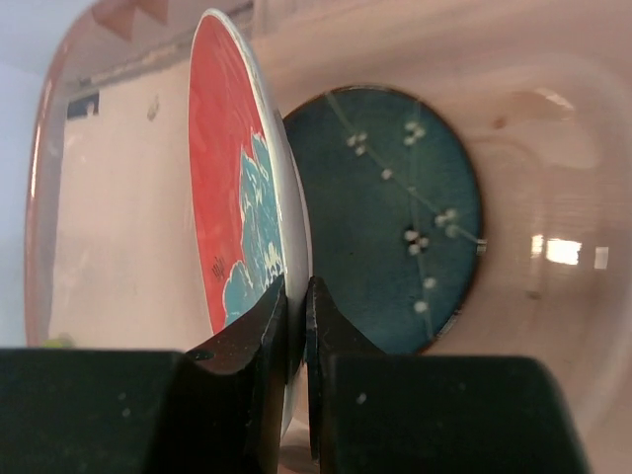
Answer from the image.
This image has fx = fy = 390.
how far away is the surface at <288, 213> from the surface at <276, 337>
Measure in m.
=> Roughly 0.053 m
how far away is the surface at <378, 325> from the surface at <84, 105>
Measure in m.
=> Roughly 0.603 m
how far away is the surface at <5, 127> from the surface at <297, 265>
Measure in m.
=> Roughly 0.711 m
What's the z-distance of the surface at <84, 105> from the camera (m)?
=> Roughly 0.610 m
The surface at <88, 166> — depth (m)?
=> Roughly 0.591 m
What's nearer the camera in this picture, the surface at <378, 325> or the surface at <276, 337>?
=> The surface at <276, 337>
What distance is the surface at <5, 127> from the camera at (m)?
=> Roughly 0.609 m
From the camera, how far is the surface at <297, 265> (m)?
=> Roughly 0.129 m
